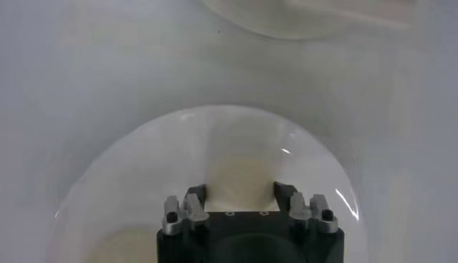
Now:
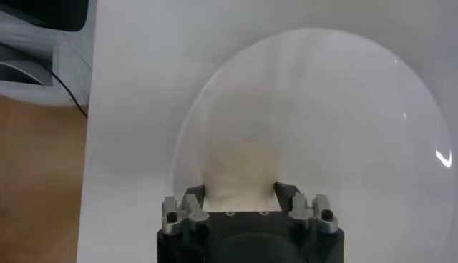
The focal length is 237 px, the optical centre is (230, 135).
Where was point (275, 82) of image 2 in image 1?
[173, 158]
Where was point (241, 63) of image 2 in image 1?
[127, 144]
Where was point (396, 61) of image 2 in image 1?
[307, 135]
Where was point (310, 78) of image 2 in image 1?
[214, 152]
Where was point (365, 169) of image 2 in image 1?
hidden
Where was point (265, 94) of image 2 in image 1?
[162, 171]
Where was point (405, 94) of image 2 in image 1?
[318, 168]
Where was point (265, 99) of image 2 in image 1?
[163, 176]
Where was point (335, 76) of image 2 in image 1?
[243, 149]
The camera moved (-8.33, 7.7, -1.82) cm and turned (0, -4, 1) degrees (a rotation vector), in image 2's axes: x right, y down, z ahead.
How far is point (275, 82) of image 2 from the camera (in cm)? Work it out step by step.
Match in image 1: (173, 158)
Lens distortion: small
With the camera's turn undone = (173, 158) rotated by (0, 4, -1) degrees = (191, 159)
Parallax in x = 191 - 275 = -84 px
Pixels from centre = 191 - 230 = -39 px
Depth = (focal length * move right - pixels from centre * move ahead) / parallax = (237 * (-8.33) - (-39) * (-1.82)) / (-84) = (-1974.21 - 70.98) / (-84) = -2045.19 / (-84) = 24.3 cm
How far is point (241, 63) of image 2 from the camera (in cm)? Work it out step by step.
Match in image 1: (127, 144)
Lens distortion: small
With the camera's turn undone = (127, 144) rotated by (0, 4, -1) degrees = (146, 145)
Parallax in x = 146 - 241 = -95 px
Pixels from centre = 146 - 230 = -84 px
Depth = (focal length * move right - pixels from centre * move ahead) / parallax = (237 * (-8.33) - (-84) * (-1.82)) / (-95) = (-1974.21 - 152.88) / (-95) = -2127.09 / (-95) = 22.4 cm
